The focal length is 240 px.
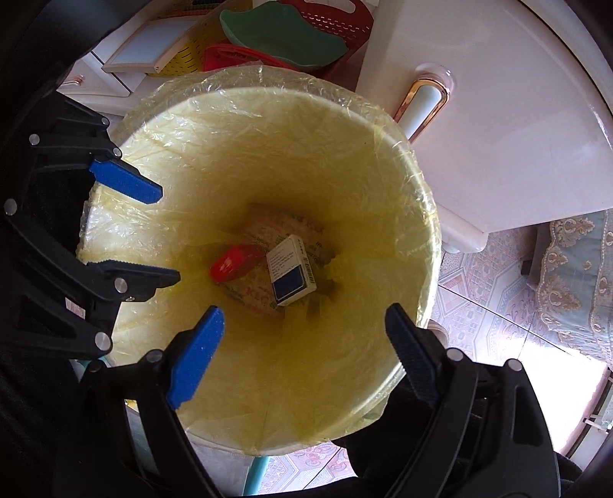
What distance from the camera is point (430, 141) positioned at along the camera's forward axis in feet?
0.61

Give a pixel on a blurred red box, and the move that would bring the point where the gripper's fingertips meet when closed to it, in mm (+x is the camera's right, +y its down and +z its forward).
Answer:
(235, 262), offset (-95, -14, 172)

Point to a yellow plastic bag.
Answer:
(383, 184)

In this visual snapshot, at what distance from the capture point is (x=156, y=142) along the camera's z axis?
0.14 meters

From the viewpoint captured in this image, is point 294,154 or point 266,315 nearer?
point 294,154

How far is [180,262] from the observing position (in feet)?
0.76

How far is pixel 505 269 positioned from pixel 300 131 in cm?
56.2

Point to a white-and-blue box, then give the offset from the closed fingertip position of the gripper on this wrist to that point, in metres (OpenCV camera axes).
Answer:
(292, 270), offset (-0.021, -0.004, 0.193)

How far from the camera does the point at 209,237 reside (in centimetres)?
27.6

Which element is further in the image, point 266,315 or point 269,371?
point 266,315

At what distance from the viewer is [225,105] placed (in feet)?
0.45

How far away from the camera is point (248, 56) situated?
0.23 metres

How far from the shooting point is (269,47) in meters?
0.26

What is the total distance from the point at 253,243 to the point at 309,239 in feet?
0.29

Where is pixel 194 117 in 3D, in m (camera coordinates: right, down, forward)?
(-0.083, -0.095, 0.140)

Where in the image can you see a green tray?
(283, 30)

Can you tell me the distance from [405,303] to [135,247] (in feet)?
0.71

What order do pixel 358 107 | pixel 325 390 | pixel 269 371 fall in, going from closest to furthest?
pixel 358 107
pixel 325 390
pixel 269 371

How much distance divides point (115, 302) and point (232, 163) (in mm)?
178

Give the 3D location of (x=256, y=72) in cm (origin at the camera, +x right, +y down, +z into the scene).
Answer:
(-3.2, -11.0, 11.8)

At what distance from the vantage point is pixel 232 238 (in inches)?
13.08

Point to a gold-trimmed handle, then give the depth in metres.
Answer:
(421,103), 0.137 metres
